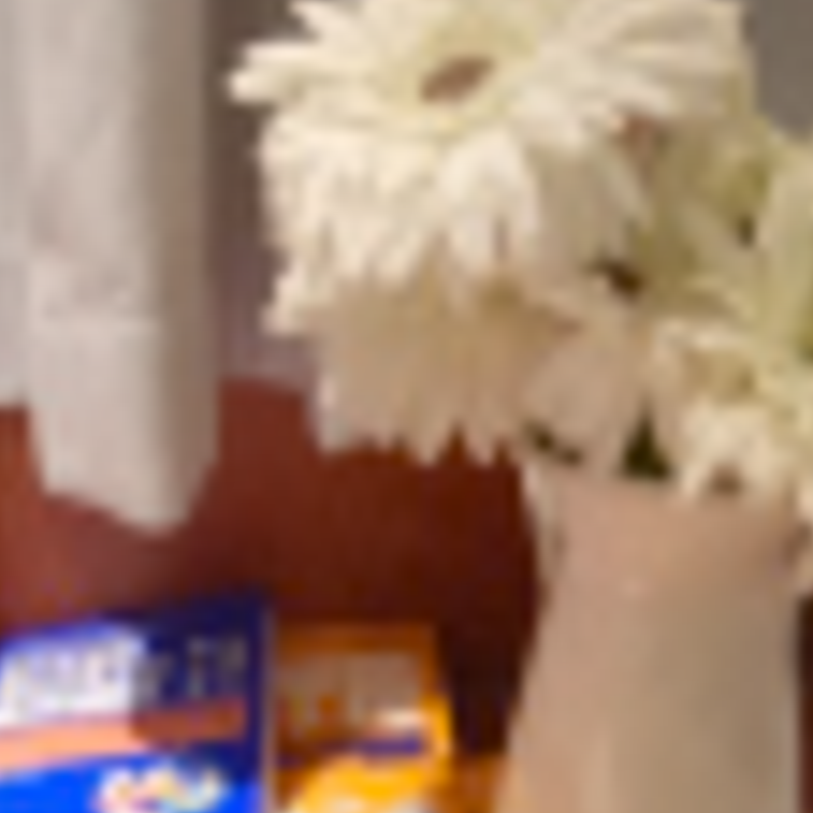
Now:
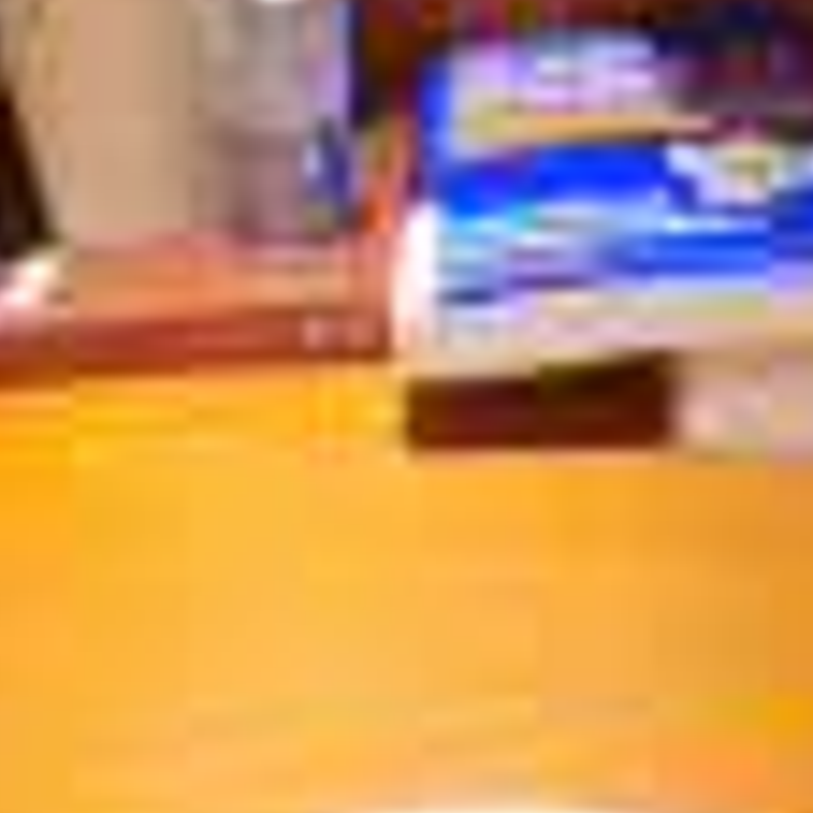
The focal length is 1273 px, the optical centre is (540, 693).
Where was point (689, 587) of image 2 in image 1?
out of view
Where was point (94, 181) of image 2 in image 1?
out of view
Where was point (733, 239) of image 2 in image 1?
out of view
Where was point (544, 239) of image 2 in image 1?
out of view
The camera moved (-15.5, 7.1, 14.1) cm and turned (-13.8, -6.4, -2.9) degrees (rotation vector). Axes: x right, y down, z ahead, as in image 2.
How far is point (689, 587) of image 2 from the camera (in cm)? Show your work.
In image 1: out of view, so can't triangulate
Depth: about 31.1 cm
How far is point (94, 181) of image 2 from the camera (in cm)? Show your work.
In image 1: out of view, so can't triangulate
Depth: about 36.8 cm
